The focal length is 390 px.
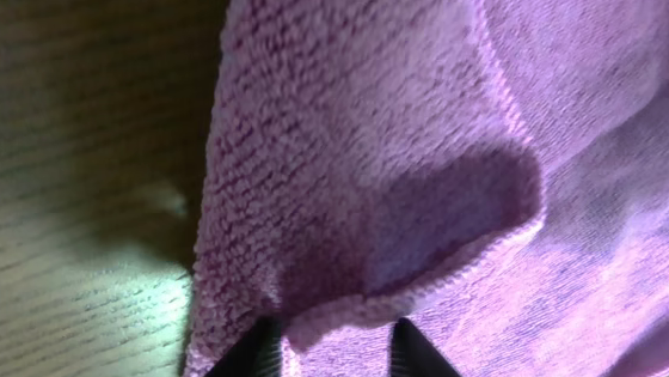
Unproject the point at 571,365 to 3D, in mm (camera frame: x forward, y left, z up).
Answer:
(177, -110, -82)

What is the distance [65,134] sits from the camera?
0.257 ft

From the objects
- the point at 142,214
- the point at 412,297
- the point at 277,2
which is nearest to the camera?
the point at 277,2

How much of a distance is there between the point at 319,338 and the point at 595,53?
4.58 inches

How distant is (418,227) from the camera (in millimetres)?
109

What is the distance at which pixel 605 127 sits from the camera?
128 mm

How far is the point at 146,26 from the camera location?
0.08m

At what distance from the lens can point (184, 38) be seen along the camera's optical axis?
7.9 centimetres

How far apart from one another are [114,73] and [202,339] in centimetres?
6.6

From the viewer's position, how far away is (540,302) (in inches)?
5.86

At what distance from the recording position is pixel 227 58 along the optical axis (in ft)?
0.23

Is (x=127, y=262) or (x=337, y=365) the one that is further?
(x=337, y=365)

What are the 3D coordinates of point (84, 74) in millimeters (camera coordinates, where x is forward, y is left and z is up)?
(76, 49, 22)

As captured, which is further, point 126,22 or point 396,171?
point 396,171

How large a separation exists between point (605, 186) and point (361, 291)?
9.7 centimetres

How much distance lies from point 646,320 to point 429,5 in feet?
0.64

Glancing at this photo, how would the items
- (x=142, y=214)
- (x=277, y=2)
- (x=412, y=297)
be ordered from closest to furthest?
(x=277, y=2) → (x=142, y=214) → (x=412, y=297)

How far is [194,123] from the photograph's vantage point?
0.09 meters

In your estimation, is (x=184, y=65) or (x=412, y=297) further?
(x=412, y=297)

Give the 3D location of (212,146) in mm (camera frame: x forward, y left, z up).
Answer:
(78, 24, 8)

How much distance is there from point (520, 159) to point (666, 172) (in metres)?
0.07

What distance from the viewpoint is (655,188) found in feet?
0.48

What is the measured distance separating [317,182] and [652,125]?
128 millimetres
